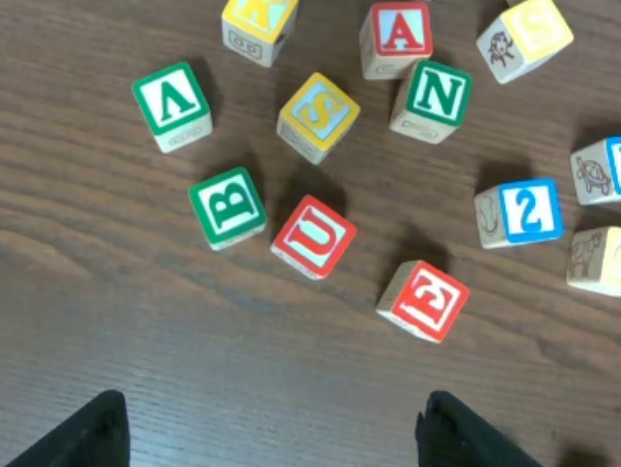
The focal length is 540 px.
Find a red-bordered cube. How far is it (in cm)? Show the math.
Position in the image: (318, 233)
Edges: (295, 266), (332, 211)
Span in pixels = √((332 - 295)² + (266 - 211)²) = 66 px
Real span ≈ 3.2 cm
Depth = focal length · real span / span in pixels = 540 · 3.2 / 66 = 26.2 cm
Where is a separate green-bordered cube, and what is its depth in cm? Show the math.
Position in the image: (168, 91)
Edges: (145, 119), (202, 94)
Span in pixels = √((202 - 145)² + (119 - 94)²) = 62 px
Real span ≈ 3.0 cm
Depth = focal length · real span / span in pixels = 540 · 3.0 / 62 = 26.1 cm
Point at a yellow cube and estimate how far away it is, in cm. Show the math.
Position in the image: (318, 116)
Edges: (291, 146), (341, 91)
Span in pixels = √((341 - 291)² + (146 - 91)²) = 74 px
Real span ≈ 3.8 cm
Depth = focal length · real span / span in pixels = 540 · 3.8 / 74 = 27.7 cm
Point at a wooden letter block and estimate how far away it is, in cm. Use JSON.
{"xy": [259, 17], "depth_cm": 26.8}
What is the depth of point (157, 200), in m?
0.285
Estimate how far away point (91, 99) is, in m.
0.290
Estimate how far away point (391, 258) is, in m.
0.288
